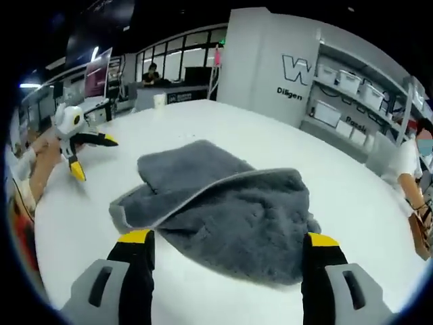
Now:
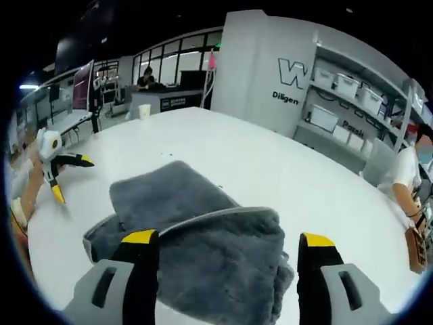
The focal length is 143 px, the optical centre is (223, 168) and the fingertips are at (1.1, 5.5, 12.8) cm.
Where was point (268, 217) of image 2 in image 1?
[295, 176]
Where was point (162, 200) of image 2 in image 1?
[194, 169]
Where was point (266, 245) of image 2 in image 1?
[296, 199]
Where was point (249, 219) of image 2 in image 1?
[279, 177]
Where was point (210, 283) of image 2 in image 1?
[253, 233]
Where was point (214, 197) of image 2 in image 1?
[240, 167]
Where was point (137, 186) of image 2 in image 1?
[167, 158]
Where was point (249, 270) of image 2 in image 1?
[285, 221]
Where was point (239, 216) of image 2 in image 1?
[269, 175]
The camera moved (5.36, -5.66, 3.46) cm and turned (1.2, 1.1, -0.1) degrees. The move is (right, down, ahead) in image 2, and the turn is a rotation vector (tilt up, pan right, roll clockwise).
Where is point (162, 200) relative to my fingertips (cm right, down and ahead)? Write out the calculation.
In image 1: (194, 169)
Lens distortion: too large to triangulate
Depth by eye ≈ 25.9 cm
Right of the camera ≈ -11.9 cm
Down from the camera ≈ 6.3 cm
From the fingertips = (right, down, depth) − fingertips = (-11.9, 6.3, 25.9) − (1.1, 5.5, 12.8) = (-13.0, 0.8, 13.1) cm
Is that point where the fingertips would close? no
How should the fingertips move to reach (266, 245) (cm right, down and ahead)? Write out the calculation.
In image 1: (296, 199)
Lens distortion: too large to triangulate
Depth by eye ≈ 18.2 cm
Right of the camera ≈ 6.4 cm
Down from the camera ≈ 11.3 cm
From the fingertips = (right, down, depth) − fingertips = (6.4, 11.3, 18.2) − (1.1, 5.5, 12.8) = (5.3, 5.8, 5.4) cm
Is that point where the fingertips would close? no
